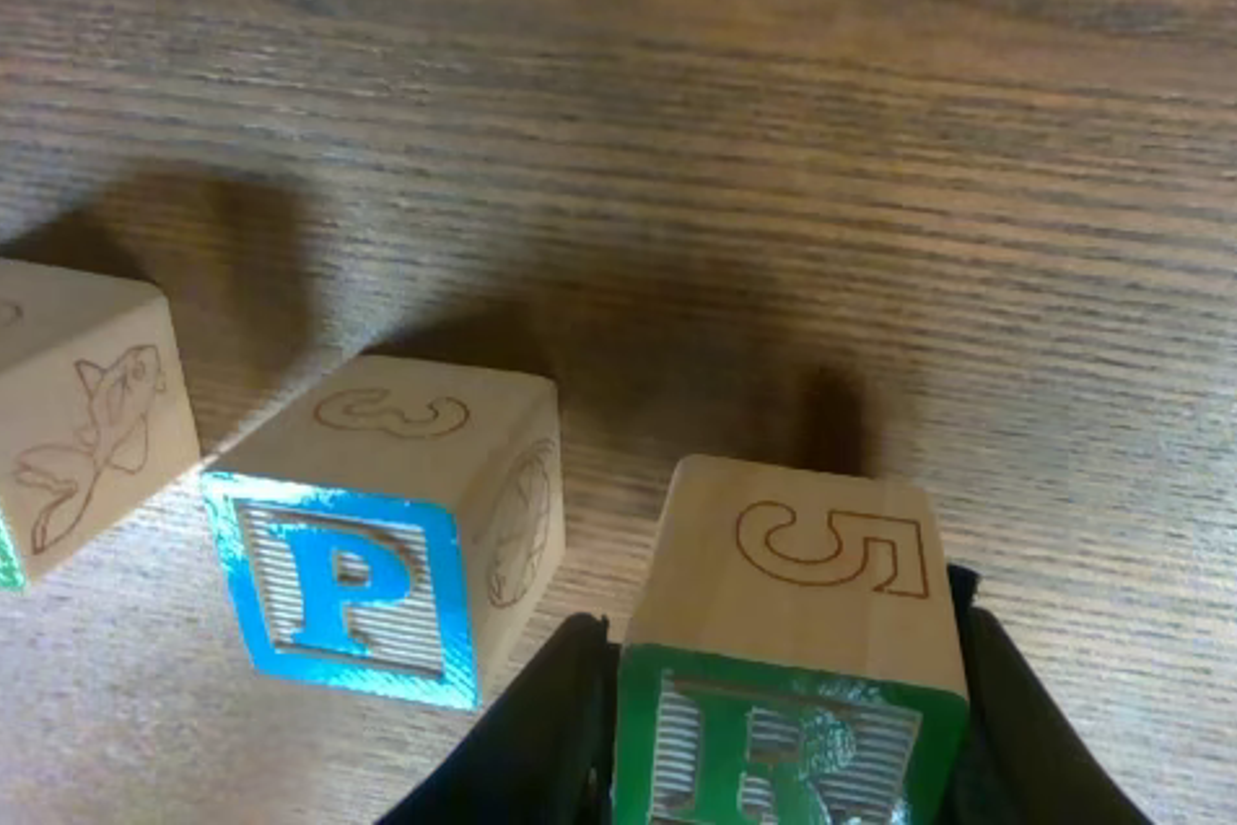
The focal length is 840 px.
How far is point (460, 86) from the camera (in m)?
0.099
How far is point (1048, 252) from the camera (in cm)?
9.6
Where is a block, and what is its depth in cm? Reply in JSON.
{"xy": [387, 491], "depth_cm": 8.9}
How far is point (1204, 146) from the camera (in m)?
0.088
